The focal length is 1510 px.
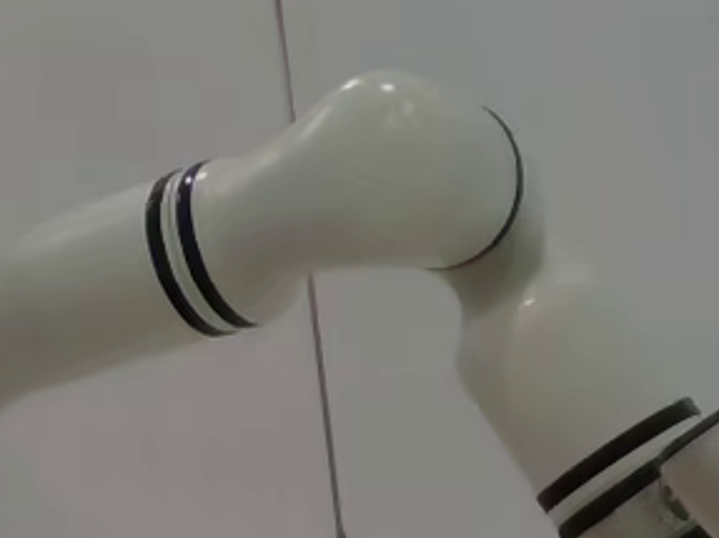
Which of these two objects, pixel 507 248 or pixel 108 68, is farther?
pixel 108 68

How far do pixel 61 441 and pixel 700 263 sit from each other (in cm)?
43.5

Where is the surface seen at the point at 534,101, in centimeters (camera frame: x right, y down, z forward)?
(11.4, -10.9, 99.3)

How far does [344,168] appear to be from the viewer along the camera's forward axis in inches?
18.27

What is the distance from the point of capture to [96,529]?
0.925m

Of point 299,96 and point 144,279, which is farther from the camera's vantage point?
point 299,96

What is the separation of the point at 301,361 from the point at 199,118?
16.3 cm

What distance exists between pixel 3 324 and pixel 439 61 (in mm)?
527

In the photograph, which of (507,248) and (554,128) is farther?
(554,128)

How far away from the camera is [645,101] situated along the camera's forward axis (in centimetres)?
101.1

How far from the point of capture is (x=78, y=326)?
502mm

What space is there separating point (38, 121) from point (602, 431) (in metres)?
0.541

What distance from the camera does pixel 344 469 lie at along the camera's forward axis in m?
0.960

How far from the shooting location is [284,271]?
48.2 cm

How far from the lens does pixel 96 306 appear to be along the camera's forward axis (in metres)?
0.499

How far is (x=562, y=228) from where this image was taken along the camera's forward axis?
997 millimetres

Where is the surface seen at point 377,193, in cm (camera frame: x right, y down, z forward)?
(0.5, -2.3, 46.4)

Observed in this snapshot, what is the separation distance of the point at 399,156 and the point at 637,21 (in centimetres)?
58.8

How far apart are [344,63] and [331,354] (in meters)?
0.183

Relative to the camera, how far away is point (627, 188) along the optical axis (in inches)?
39.67

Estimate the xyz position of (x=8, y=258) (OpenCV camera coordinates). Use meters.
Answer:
(-0.116, -0.003, 0.509)
